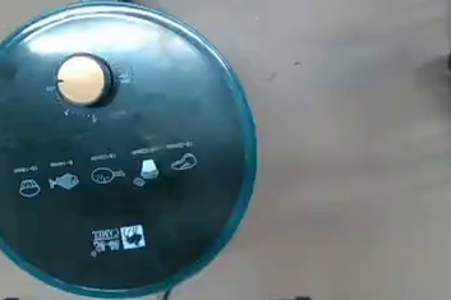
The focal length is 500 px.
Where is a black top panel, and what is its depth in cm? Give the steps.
Location: (111, 212)
Opposite edges: (1, 43), (215, 257)
Size in pixels = √((215 - 1)² + (257 - 43)²) = 303 px
Actual size ≈ 20.9 cm
Depth = focal length · actual size / size in pixels = 500 · 20.9 / 303 = 34.5 cm
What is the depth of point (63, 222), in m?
0.349
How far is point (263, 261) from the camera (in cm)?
61.7
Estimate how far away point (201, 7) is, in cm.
57.9
